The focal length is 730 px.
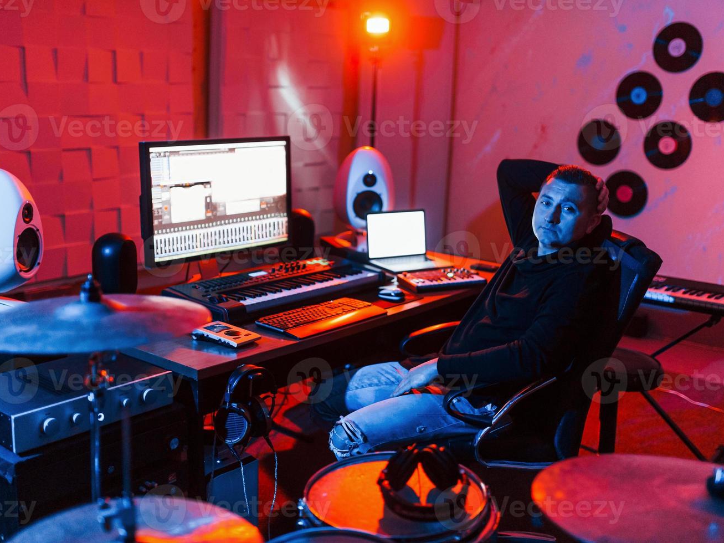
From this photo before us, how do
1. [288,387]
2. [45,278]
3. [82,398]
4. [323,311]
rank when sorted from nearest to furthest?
1. [82,398]
2. [323,311]
3. [45,278]
4. [288,387]

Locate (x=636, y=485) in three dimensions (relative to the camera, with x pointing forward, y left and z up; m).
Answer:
(1.43, -0.53, -0.42)

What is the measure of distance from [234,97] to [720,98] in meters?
2.72

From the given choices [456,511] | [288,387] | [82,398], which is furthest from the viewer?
[288,387]

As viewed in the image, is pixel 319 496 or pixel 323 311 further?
pixel 323 311

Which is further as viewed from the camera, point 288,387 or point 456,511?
point 288,387

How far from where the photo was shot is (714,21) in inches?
162

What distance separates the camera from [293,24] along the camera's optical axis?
4044 millimetres

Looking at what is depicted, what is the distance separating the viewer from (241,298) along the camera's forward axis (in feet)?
8.54

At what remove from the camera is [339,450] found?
2.23 m

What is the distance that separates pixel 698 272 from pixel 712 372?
0.63 metres

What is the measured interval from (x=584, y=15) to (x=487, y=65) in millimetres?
689

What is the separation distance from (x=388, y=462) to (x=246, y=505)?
104 centimetres

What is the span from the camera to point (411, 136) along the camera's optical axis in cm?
477

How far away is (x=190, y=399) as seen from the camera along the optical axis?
7.66 ft

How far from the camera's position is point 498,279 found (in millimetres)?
2494

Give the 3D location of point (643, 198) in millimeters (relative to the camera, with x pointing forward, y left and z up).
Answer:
(4491, -1720, 448)

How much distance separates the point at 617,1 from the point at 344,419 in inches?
133

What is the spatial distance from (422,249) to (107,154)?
4.96 ft

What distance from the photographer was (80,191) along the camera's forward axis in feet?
10.7

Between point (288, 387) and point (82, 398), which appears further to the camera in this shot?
point (288, 387)

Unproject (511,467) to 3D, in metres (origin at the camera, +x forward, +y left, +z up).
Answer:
(2.17, -0.44, -0.58)

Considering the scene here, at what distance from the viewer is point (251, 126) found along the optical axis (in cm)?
394
